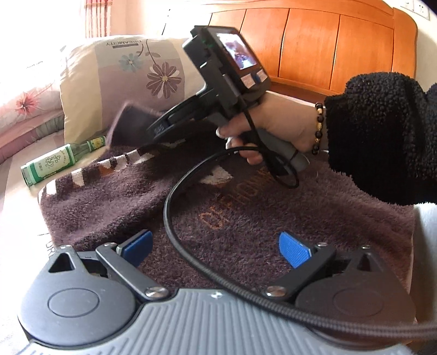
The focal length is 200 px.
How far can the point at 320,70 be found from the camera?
70.6cm

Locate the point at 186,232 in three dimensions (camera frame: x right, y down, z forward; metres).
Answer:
(-0.035, 0.058, 0.222)

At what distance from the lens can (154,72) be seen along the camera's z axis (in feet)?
1.550

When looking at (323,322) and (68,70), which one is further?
(68,70)

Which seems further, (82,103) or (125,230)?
(82,103)

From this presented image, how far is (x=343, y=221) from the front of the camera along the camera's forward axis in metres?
0.232

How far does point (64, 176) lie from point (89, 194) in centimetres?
6.6

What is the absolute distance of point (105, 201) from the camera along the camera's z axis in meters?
0.247

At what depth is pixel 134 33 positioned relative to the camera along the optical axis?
1.618 m

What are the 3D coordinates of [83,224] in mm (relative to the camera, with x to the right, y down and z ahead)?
(-161, 52, 200)

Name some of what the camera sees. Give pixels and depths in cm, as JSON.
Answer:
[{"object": "headboard", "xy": [328, 41], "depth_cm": 62.3}]

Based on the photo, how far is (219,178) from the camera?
0.308m

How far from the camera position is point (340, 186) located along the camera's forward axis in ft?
0.960

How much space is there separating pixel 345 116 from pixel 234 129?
125mm

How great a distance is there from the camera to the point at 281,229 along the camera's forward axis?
228 mm

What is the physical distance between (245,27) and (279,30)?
0.677ft

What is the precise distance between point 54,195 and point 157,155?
7.50 inches

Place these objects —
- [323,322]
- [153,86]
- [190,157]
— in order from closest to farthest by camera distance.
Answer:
[323,322] → [190,157] → [153,86]
